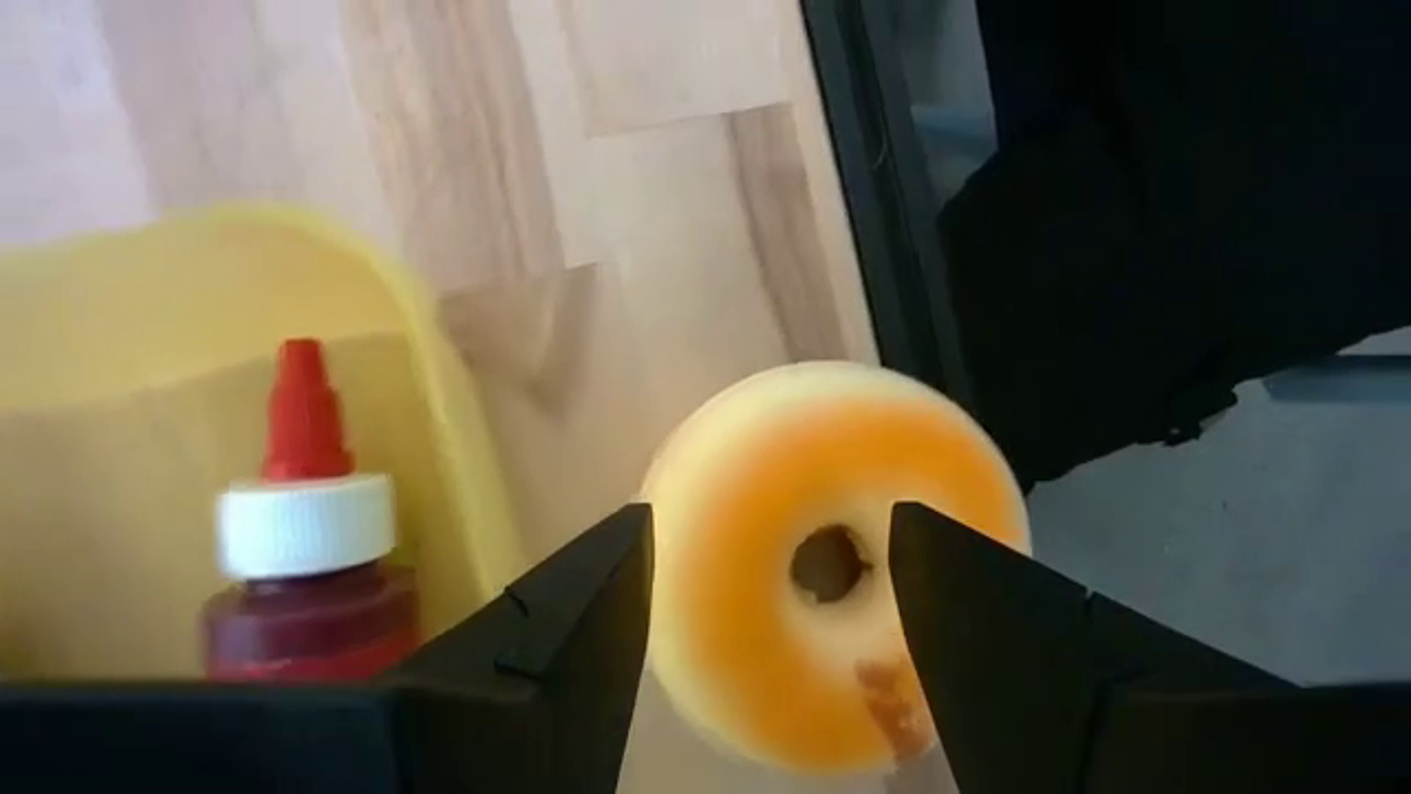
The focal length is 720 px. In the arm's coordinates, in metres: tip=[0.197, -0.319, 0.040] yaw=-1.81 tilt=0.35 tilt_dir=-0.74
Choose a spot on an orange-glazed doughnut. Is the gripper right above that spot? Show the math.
Orange-glazed doughnut: pixel (827, 561)
Where the gripper would land: (750, 506)
Error right in the image ≈ 0.017 m
Error up in the image ≈ -0.012 m
Image right, in the arm's axes = (cos(yaw), sin(yaw)) = (cos(-1.81), sin(-1.81)) = (-0.237, -0.972)
Image up, in the arm's axes = (-sin(yaw), cos(yaw)) = (0.972, -0.237)
Move = error right * image right + error up * image up = 0.017 * (-0.237, -0.972) + (-0.012) * (0.972, -0.237) = (-0.016, -0.014) m
Target = tip + move = (0.197, -0.319) + (-0.016, -0.014) = (0.181, -0.333) m
Length of the move = sqrt((-0.016)^2 + (-0.014)^2) = 0.021 m
Lined up (within 0.02 m)? 0.021 >= 0.02, so no
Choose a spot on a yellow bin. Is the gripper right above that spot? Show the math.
Yellow bin: pixel (475, 409)
Where the gripper would land: (750, 506)
Error right in the image ≈ -0.051 m
Error up in the image ≈ 0.016 m
Image right, in the arm's axes = (cos(yaw), sin(yaw)) = (cos(-1.81), sin(-1.81)) = (-0.237, -0.972)
Image up, in the arm's axes = (-sin(yaw), cos(yaw)) = (0.972, -0.237)
Move = error right * image right + error up * image up = -0.051 * (-0.237, -0.972) + 0.016 * (0.972, -0.237) = (0.028, 0.046) m
Target = tip + move = (0.197, -0.319) + (0.028, 0.046) = (0.225, -0.273) m
Length of the move = sqrt(0.028^2 + 0.046^2) = 0.054 m
Lined up (within 0.02 m)? 0.054 >= 0.02, so no
